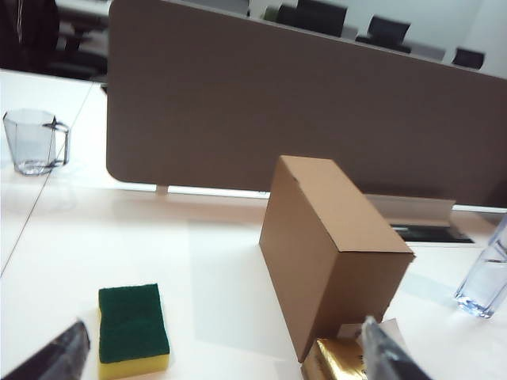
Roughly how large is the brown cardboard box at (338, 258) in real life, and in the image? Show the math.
Actual size ~ 24.8 cm
Opposite edges: (305, 157), (360, 322)
Size in the image = sqrt((360 - 305)**2 + (322 - 157)**2) = 174 px
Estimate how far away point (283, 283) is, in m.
0.506
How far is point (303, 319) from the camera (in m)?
0.434
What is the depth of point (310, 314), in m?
0.415
